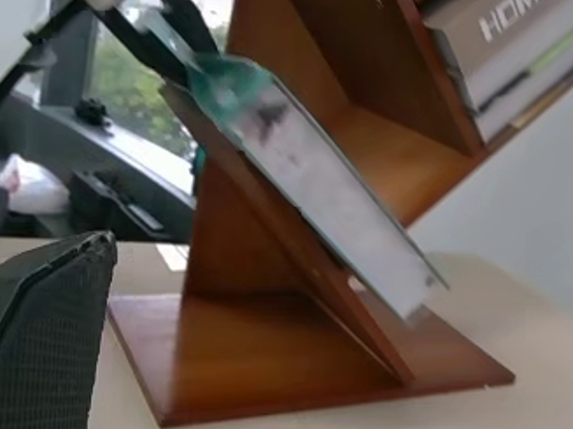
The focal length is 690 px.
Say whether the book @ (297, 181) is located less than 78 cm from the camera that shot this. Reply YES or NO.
YES

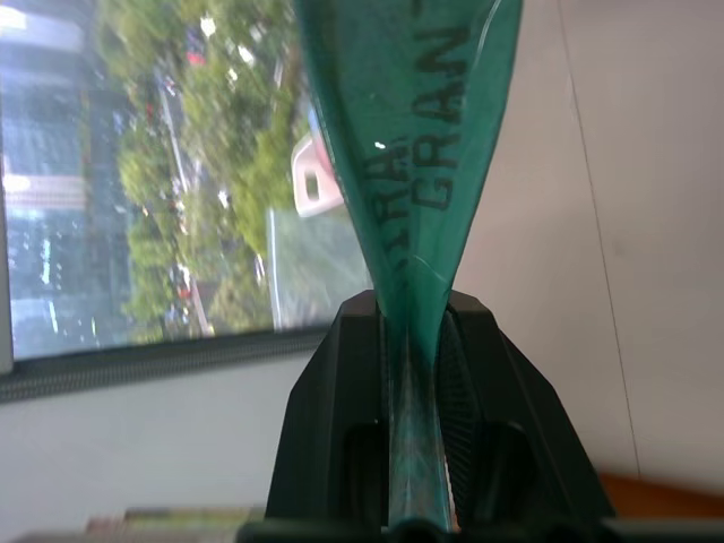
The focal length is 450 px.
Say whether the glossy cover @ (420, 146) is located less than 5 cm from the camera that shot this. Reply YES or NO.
NO

